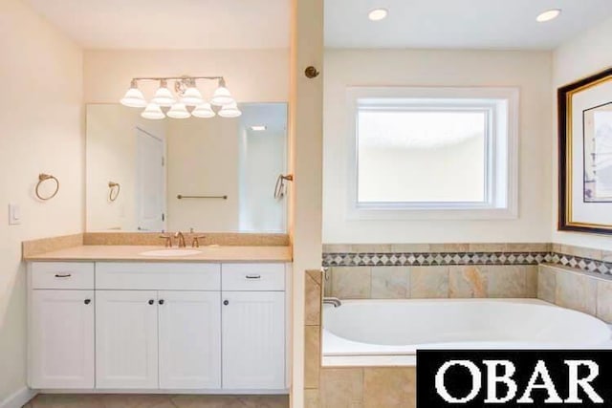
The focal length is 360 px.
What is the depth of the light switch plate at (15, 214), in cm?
203.5
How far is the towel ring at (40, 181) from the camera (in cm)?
224.4
